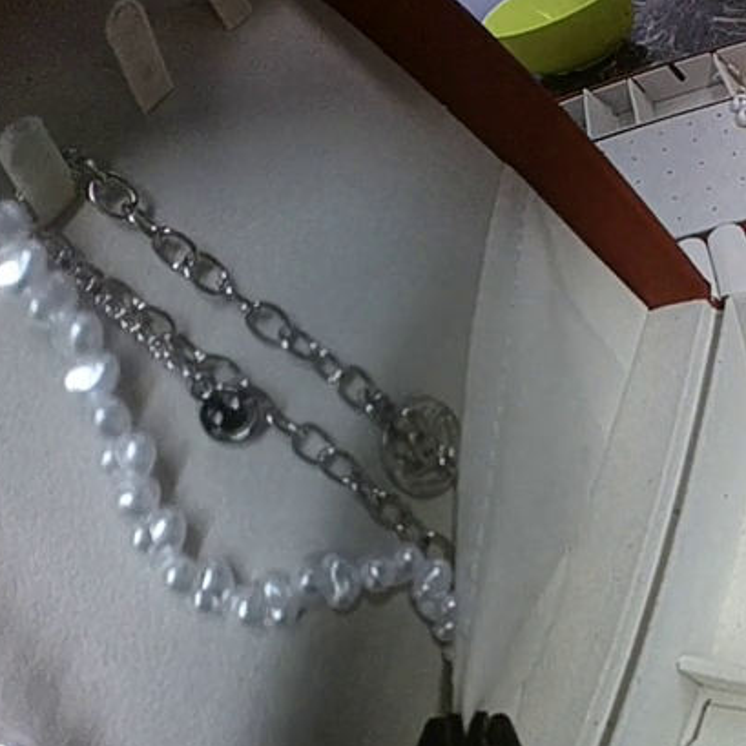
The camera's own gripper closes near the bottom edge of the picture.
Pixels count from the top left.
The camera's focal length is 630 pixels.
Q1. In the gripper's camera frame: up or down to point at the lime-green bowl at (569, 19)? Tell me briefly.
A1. Go up to aim at the lime-green bowl at (569, 19).

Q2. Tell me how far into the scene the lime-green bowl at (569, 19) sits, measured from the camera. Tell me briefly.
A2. It's 32.9 centimeters away.

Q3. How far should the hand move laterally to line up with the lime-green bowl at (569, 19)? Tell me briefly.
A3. My estimate is 6.6 centimeters to the right.

